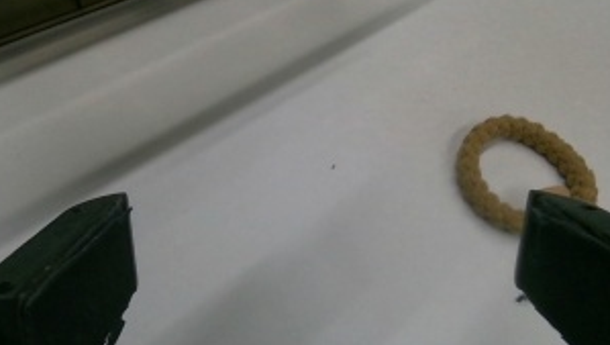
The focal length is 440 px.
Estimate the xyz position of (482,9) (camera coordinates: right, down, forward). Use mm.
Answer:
(98, -90, 254)

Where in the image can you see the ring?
(525, 168)

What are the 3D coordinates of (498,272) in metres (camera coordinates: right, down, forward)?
(0.069, 0.036, 0.160)

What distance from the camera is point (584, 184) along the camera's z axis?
18.1 cm

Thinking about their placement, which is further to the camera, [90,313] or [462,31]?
[462,31]

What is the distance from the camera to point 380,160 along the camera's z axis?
182 millimetres

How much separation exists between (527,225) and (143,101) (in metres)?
0.150

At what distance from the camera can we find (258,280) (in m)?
0.145

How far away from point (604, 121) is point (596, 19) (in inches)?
3.32

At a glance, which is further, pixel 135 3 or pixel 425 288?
pixel 135 3

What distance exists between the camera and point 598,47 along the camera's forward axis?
247 millimetres

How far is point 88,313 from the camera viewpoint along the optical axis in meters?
0.071

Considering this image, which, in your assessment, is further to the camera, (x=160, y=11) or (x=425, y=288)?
(x=160, y=11)

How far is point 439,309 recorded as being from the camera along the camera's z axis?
14.9cm

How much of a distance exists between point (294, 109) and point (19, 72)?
0.118 meters

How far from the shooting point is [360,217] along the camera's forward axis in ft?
0.540

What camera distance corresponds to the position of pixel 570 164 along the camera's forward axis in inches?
7.37

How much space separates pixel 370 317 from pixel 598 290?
0.259ft
